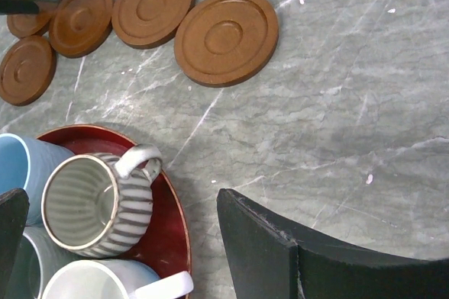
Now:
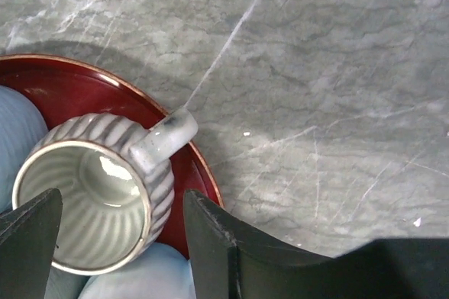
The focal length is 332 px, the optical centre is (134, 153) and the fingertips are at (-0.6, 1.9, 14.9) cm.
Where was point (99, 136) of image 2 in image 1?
[99, 155]
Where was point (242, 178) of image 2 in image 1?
[210, 216]
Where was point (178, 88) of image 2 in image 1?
[168, 150]
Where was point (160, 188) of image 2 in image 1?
[133, 191]
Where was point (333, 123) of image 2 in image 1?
[276, 174]
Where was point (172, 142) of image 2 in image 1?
[138, 157]
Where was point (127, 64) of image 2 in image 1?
[139, 135]
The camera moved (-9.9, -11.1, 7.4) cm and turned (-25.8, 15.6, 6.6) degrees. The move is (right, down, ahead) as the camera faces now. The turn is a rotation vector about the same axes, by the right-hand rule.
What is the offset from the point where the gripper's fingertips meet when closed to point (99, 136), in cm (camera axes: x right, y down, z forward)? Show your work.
Same point in image 1: (99, 155)
Lens distortion: small
Without the rotation = (99, 155) rotated by (25.8, -15.6, -6.6) degrees = (-18, -1)
Disparity in y = -1 - 136 = -137 px
Pixels from centre = -1 - 153 = -154 px
Depth = (focal length · move down - pixels from centre · move ahead) / disparity = (332 · (-11.1) - (-154) · 7.4) / (-137) = (-3685.2 - (-1139.6)) / (-137) = -2545.6 / (-137) = 18.6 cm
Right of the camera = (x - centre x) · depth / focal length = (99 - 134) · 18.6 / 332 = -2.0 cm
Down from the camera = (y - centre y) · depth / focal length = (136 - 153) · 18.6 / 332 = -1.0 cm
From the fingertips = (right, down, depth) - fingertips = (-2.0, -1.0, 18.6) - (-0.6, 1.9, 14.9) = (-1.4, -2.9, 3.7) cm
Between the fingers? no
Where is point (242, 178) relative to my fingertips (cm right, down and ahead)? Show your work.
Same point in image 1: (210, 216)
Lens distortion: small
Without the rotation = (210, 216) rotated by (25.8, -15.6, -6.6) degrees = (115, 59)
Disparity in x = 115 - 242 = -127 px
Pixels from centre = 115 - 134 = -19 px
Depth = (focal length · move right - pixels from centre · move ahead) / disparity = (332 · (-9.9) - (-19) · 7.4) / (-127) = (-3286.8 - (-140.6)) / (-127) = -3146.2 / (-127) = 24.8 cm
Right of the camera = (x - centre x) · depth / focal length = (242 - 134) · 24.8 / 332 = 8.1 cm
Down from the camera = (y - centre y) · depth / focal length = (178 - 153) · 24.8 / 332 = 1.9 cm
From the fingertips = (right, down, depth) - fingertips = (8.1, 1.9, 24.8) - (-0.6, 1.9, 14.9) = (8.7, 0.0, 9.9) cm
Between the fingers? no
